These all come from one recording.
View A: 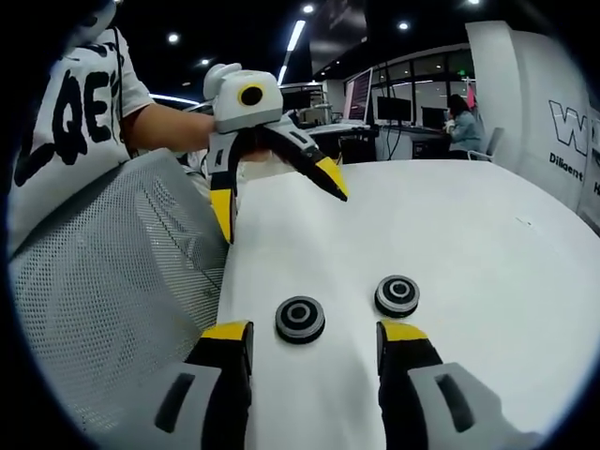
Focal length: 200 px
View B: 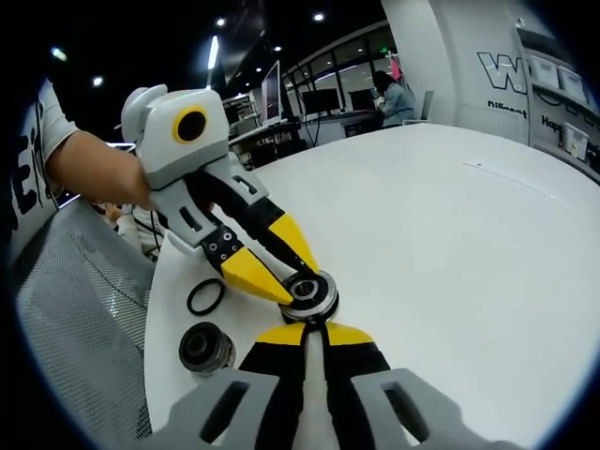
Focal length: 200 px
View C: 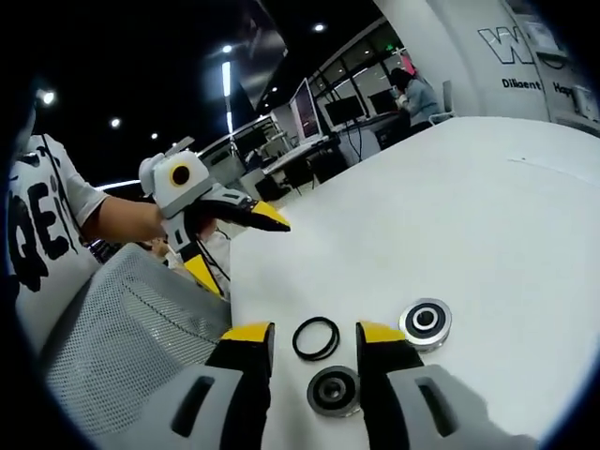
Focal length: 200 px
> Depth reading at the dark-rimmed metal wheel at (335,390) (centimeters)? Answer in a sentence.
The camera's distance to the dark-rimmed metal wheel at (335,390) comes out to 10.1 centimeters.
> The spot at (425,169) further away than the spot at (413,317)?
yes
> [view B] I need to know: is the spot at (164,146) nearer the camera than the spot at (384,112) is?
yes
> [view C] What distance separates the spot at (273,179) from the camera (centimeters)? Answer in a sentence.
Along the camera's viewing axis, the spot at (273,179) is 353.0 centimeters out.
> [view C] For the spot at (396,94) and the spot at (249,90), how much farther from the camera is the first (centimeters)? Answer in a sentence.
Subtracting the depth of the spot at (249,90) from that of the spot at (396,94) gives 107.7 centimeters.
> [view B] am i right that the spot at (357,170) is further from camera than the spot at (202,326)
yes
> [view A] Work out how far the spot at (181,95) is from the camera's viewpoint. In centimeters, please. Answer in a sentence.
Looking through the camera, the spot at (181,95) is about 317.8 centimeters away.
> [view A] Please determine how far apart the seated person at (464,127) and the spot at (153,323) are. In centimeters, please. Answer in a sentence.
As the crow flies, the seated person at (464,127) to the spot at (153,323) is 240.4 centimeters.
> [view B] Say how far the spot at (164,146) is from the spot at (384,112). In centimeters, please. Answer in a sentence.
From the spot at (164,146) to the spot at (384,112) it is 223.9 centimeters.
